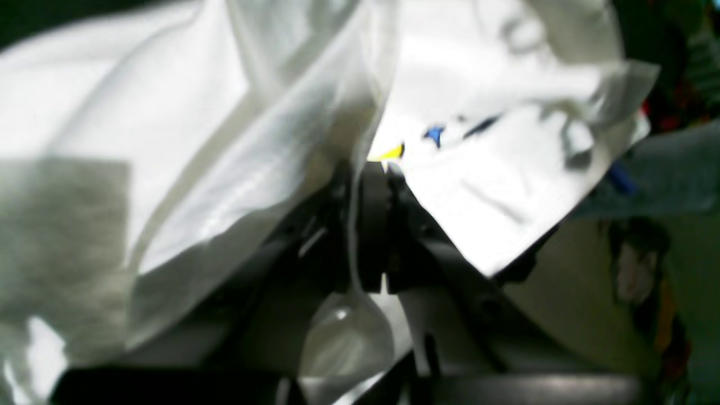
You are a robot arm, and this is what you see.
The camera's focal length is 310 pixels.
What's the range from the camera to the surface at (239,44)? Use a full sentence.

The surface at (239,44) is at a depth of 13.9 cm.

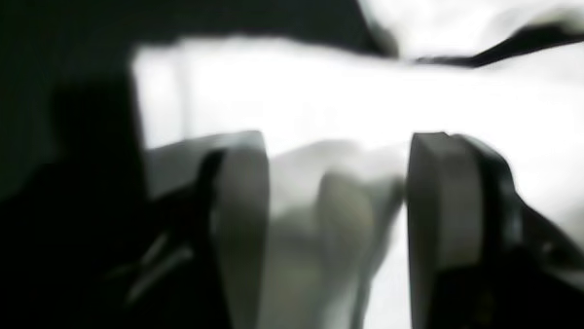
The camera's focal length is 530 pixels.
What's the range from the camera to the surface at (114,106)? Use a full sentence.

The surface at (114,106) is at a depth of 15.7 cm.

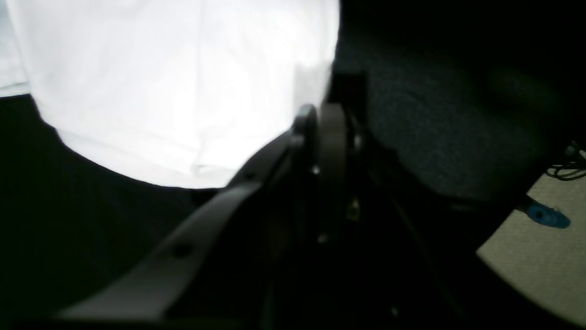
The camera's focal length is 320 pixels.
What's the range from the camera to the surface at (165,6)? Use a full sentence.

The surface at (165,6) is at a depth of 18.7 cm.

